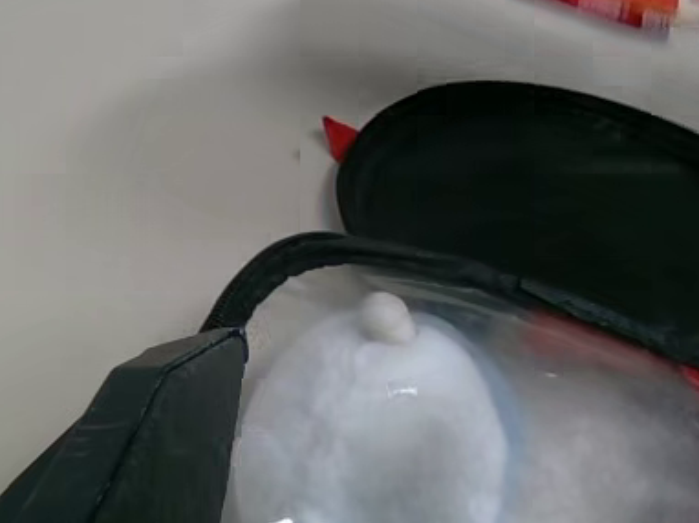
Tell me by how much the surface at (x=604, y=180) is farther from the camera than the surface at (x=193, y=454). In mm, please. A rough figure will do.
223 mm
Given 400 mm, is the surface at (x=491, y=454) nearer the camera than that?
Yes
Length of the straight line joining the surface at (x=313, y=152) and the surface at (x=445, y=432) in mm? A rough figure will do.
183 mm
Say which is nearer to the lens: the surface at (x=322, y=110) or the surface at (x=445, y=432).
The surface at (x=445, y=432)
what is distance of the surface at (x=313, y=152) to the camera
In mm, please. A rough figure will do.
316 mm
How far off is the surface at (x=368, y=454) from whoever took this picture in mm? A rough figure will do.
157 mm
